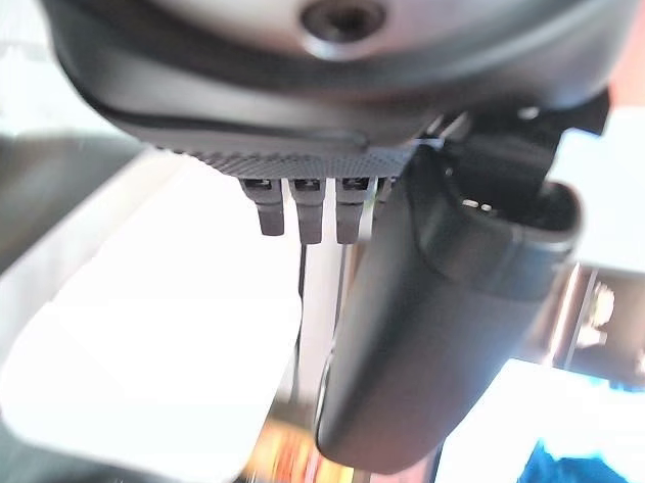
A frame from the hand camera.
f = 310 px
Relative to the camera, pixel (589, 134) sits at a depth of 4.9 centimeters.
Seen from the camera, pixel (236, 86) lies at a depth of 4.9 centimeters.
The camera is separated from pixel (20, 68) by 22.0 centimeters.
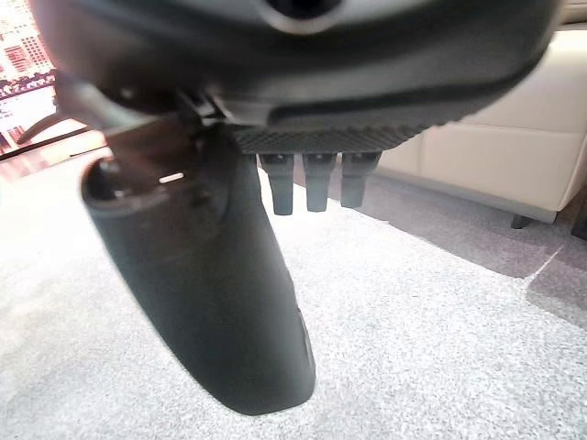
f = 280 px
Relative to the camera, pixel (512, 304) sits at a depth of 45.5 centimeters.
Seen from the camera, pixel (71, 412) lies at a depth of 49.0 centimeters.
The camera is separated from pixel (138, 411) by 45.7 centimeters.
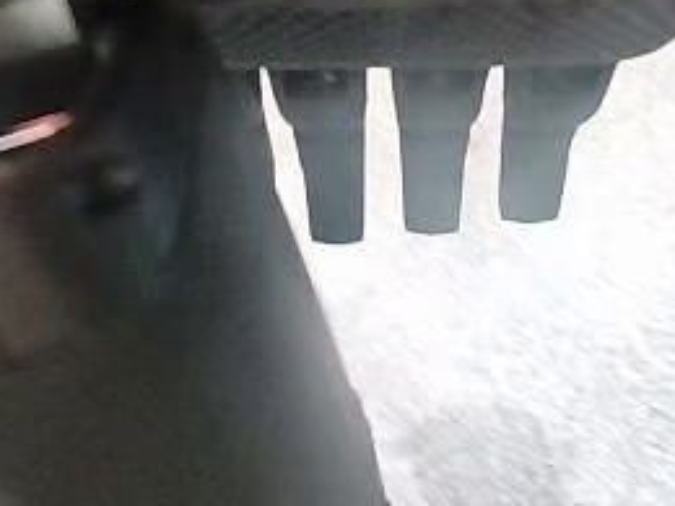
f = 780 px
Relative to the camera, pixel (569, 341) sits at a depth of 60.9 centimeters.
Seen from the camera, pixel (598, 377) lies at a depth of 59.1 centimeters.
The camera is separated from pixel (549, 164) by 12.3 centimeters.
